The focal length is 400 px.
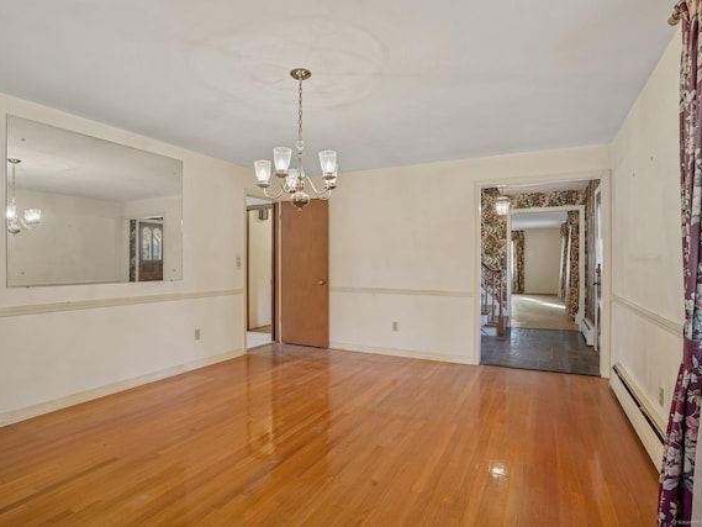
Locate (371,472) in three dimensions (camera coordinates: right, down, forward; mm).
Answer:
(119, 1195, 2271)

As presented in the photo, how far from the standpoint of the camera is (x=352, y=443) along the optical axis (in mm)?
2622

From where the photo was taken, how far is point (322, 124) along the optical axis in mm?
3515

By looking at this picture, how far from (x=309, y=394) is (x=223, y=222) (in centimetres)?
240

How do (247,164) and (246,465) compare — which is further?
(247,164)

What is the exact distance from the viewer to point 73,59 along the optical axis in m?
2.39

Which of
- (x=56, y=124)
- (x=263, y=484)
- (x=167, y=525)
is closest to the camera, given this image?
(x=167, y=525)

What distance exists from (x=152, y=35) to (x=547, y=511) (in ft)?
10.5

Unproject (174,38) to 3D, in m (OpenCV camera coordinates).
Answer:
(-0.98, -1.25, 2.17)

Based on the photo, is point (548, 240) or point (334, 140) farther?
point (548, 240)

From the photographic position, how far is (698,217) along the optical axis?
4.99 ft

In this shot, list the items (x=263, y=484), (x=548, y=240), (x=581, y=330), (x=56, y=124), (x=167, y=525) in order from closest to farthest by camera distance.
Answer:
(x=167, y=525), (x=263, y=484), (x=56, y=124), (x=581, y=330), (x=548, y=240)

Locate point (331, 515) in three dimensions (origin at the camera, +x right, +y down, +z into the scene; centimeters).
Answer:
(-9, 119, 188)

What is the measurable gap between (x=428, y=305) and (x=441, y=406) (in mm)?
1757

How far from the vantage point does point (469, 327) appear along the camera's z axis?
185 inches

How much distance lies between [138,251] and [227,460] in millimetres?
2386

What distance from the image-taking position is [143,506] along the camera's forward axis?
6.31 feet

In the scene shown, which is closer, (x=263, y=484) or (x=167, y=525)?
(x=167, y=525)

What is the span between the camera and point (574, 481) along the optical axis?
7.20 ft

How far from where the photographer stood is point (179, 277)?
428cm

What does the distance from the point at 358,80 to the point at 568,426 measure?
2.89 metres

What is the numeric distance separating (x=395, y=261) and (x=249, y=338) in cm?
266

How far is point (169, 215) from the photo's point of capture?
4.13 m
